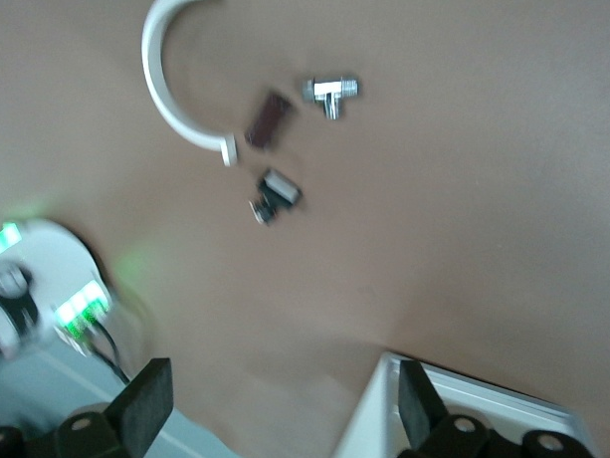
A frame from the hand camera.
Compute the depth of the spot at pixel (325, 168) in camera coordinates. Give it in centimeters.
about 45.3 centimeters
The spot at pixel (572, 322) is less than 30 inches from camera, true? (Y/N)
Y
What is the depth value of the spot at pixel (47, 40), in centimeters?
about 46.2 centimeters
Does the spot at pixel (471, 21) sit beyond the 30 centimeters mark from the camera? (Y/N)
Y
